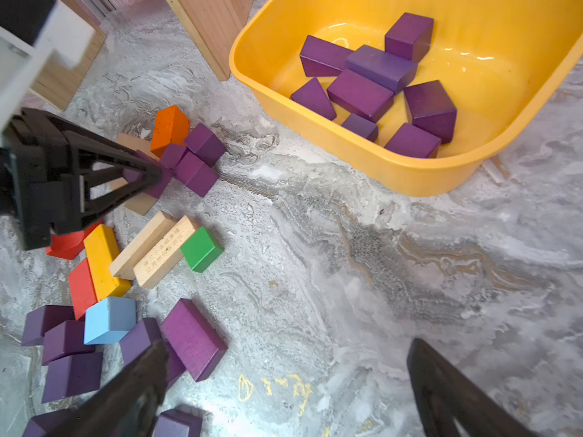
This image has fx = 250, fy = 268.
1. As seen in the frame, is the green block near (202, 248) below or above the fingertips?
above
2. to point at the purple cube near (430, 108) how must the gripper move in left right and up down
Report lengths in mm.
right by 114 millimeters, up by 71 millimeters
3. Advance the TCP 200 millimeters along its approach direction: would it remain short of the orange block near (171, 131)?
yep
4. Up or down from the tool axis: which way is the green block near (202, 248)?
down
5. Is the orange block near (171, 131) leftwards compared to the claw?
yep
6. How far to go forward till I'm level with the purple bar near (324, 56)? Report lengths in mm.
236 millimeters
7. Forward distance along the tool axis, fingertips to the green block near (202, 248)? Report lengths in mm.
131 millimeters
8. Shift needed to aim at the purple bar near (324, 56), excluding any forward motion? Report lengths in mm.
right by 40 millimeters, up by 110 millimeters
